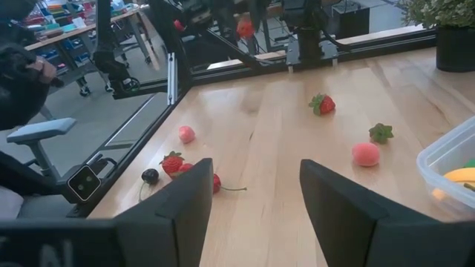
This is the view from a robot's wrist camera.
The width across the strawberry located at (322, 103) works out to 0.037 meters.
